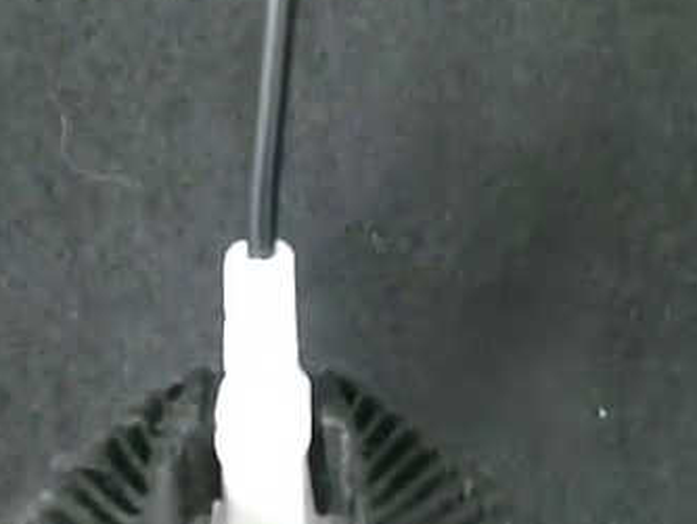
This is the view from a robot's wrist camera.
In this image, is the white plug at (x=262, y=317) over 30 centimetres away from the camera? no
Find out if the surface at (x=467, y=74) is farther than 8.6 centimetres from the camera yes
From the camera, how far is the surface at (x=342, y=290) (centimetres)? Leave out the unit. 14.6
what is distance of the surface at (x=440, y=518) to the camera
Report lengths in centimetres. Leave out the unit. 10.2
Ranking the surface at (x=40, y=235) and the surface at (x=252, y=474) by distance from the camera, which comes out farther? surface at (x=40, y=235)
The surface at (x=595, y=74) — depth (centimetres)? Leave out the unit. 14.2
